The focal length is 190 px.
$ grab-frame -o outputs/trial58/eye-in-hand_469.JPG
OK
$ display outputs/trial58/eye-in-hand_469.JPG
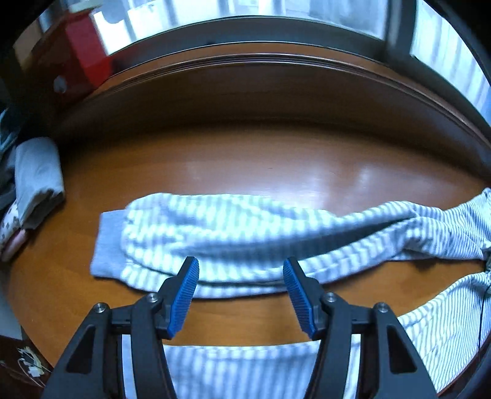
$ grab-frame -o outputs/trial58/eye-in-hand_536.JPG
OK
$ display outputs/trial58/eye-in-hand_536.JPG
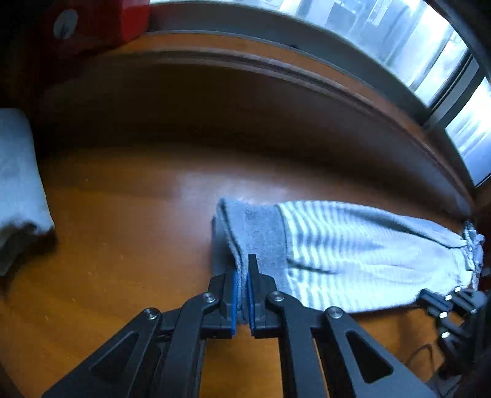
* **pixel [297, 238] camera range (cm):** 19
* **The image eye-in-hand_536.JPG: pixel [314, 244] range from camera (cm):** 19
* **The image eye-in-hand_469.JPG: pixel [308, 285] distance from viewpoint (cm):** 9
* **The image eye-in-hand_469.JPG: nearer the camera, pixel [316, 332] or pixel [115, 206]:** pixel [316, 332]
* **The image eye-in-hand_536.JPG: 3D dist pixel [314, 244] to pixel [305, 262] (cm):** 2
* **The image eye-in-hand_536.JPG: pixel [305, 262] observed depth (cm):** 18
